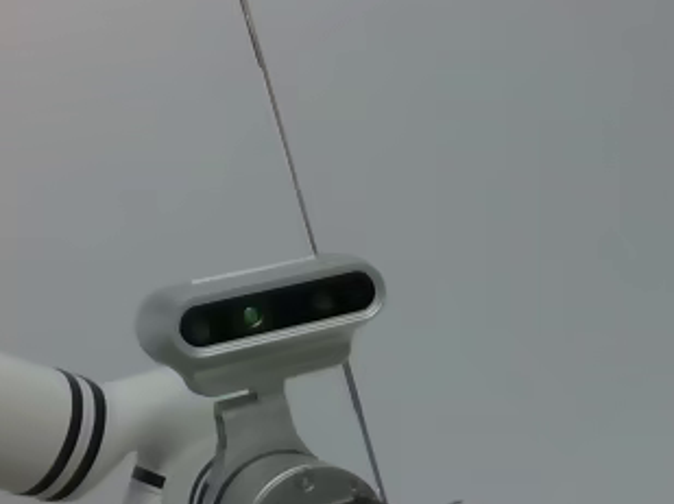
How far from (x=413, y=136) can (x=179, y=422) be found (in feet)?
1.231

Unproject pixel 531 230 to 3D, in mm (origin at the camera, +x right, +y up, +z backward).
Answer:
(140, 16, -946)

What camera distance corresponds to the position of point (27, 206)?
0.903 m

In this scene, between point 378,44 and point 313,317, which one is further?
point 378,44

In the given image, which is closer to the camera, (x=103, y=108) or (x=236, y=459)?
(x=236, y=459)

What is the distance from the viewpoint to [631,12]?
3.141ft

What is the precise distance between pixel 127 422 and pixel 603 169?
46.7 centimetres

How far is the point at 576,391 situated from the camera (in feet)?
3.110

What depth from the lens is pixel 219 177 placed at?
0.918 m

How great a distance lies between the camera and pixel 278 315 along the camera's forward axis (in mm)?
531

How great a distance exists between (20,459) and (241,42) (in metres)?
0.414

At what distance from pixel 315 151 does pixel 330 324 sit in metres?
0.405

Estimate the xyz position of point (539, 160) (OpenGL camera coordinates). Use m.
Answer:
(0.146, 0.067, -0.948)

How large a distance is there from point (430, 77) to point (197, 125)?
0.167 m

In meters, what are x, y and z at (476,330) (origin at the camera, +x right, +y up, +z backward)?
(0.100, -0.056, -0.940)

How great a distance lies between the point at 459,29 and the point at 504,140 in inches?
3.35

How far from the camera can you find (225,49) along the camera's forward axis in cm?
91.9

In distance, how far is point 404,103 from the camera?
0.935m

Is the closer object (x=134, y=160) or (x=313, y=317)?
(x=313, y=317)

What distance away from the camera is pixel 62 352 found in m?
0.903

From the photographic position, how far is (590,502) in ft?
3.108
